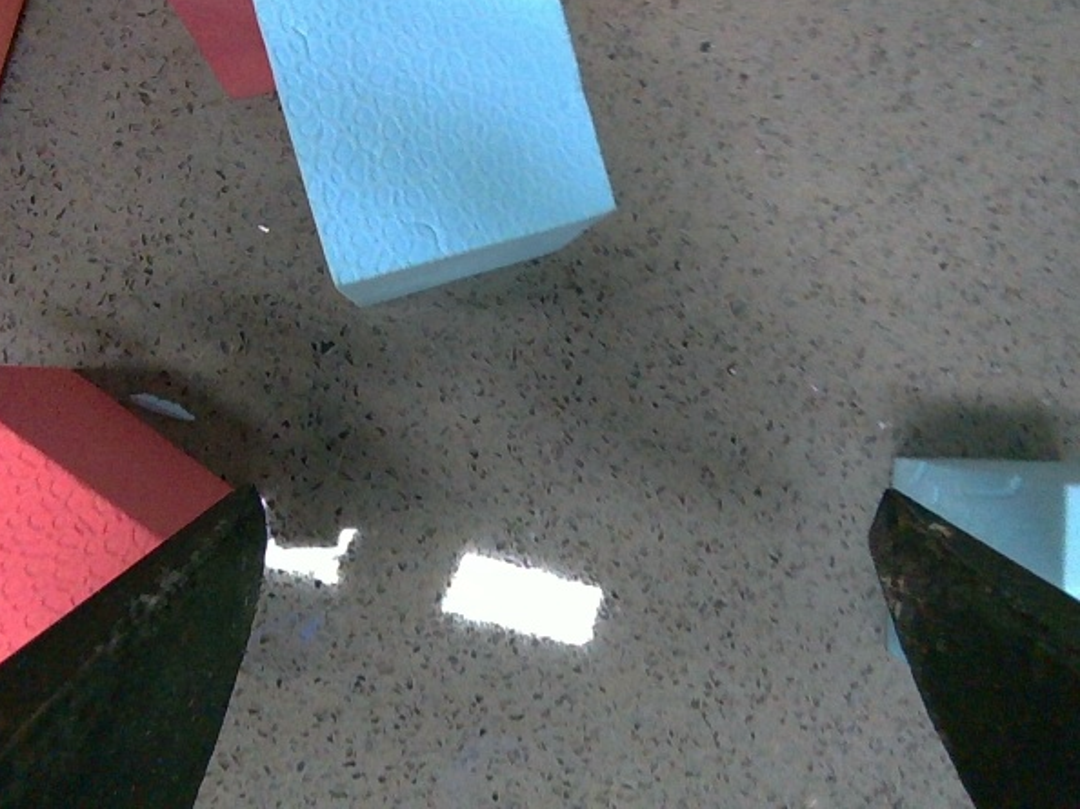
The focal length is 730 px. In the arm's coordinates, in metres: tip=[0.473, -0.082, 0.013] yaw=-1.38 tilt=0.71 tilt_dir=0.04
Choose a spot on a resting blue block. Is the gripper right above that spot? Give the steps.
Resting blue block: at (428, 71)
Spot straight below the gripper: (481, 512)
Error right in the picture ≈ -0.021 m
Error up in the picture ≈ 0.081 m
Picture right, in the arm's axes = (cos(yaw), sin(yaw)) = (cos(-1.38), sin(-1.38)) = (0.190, -0.982)
Picture up, in the arm's axes = (-sin(yaw), cos(yaw)) = (0.982, 0.190)
Move = error right × picture right + error up × picture up = -0.021 × (0.190, -0.982) + 0.081 × (0.982, 0.190) = (0.076, 0.036) m
Target = tip + move = (0.473, -0.082) + (0.076, 0.036) = (0.549, -0.046) m
Distance to move = √(0.076² + 0.036²) = 0.084 m
Lined up (within 0.02 m)? 0.084 ≥ 0.02, so no
